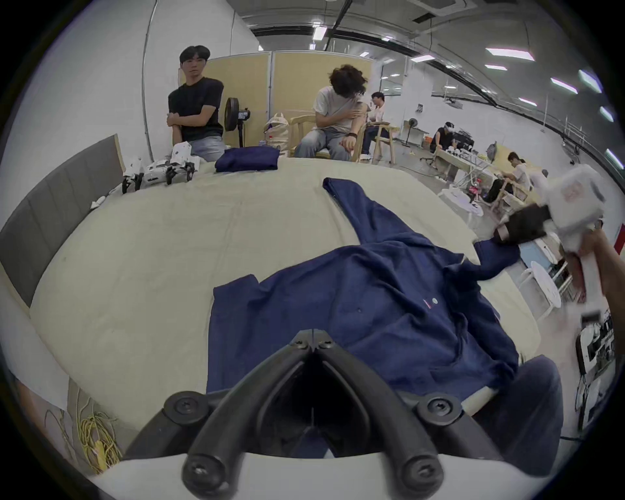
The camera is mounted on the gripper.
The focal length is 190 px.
The surface at (448, 314) lies at roughly 28.1 centimeters from the camera.
The surface at (379, 109) has a depth from the camera of 242.2 centimeters.
The surface at (365, 277) sits 33.3 centimeters from the camera.
From the camera's viewpoint, the closer of the surface at (459, 338) and the surface at (350, 377) is the surface at (350, 377).
The estimated depth of the surface at (256, 213) from the camera is 49.9 centimeters.
